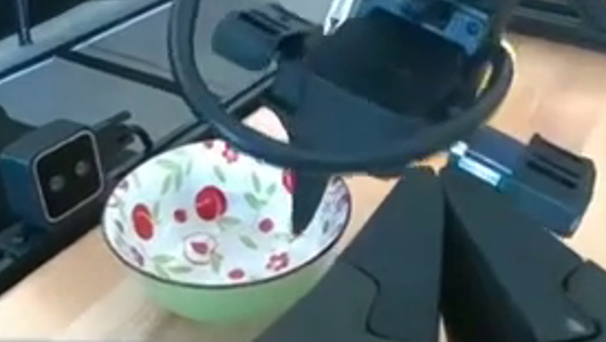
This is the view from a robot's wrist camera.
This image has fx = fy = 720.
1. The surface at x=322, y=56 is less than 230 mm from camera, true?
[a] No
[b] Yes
[a] No
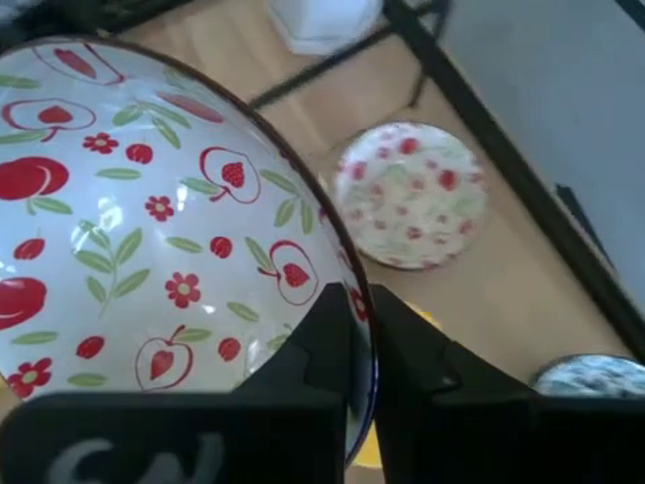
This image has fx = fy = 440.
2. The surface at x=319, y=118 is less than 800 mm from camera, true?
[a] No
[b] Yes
[b] Yes
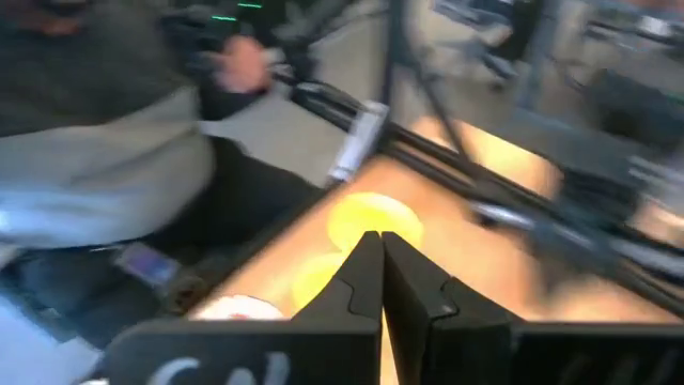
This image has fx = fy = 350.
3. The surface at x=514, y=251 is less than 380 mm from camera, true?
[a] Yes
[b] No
[b] No
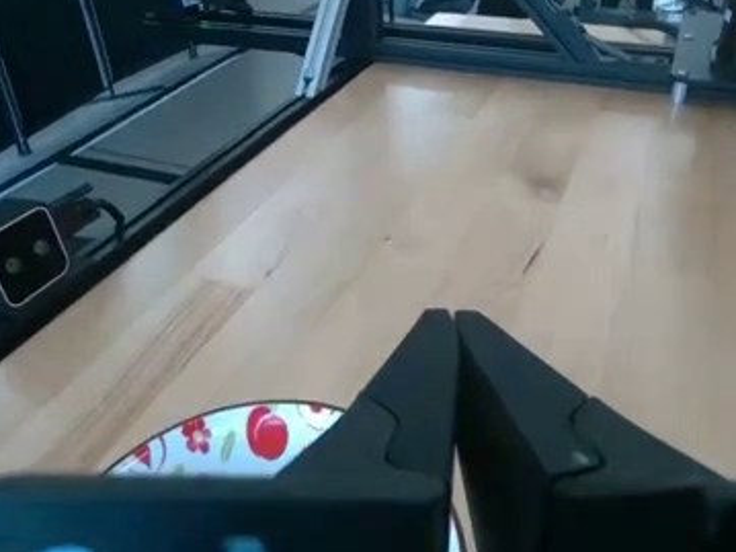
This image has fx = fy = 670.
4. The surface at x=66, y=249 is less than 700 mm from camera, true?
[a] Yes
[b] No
[a] Yes
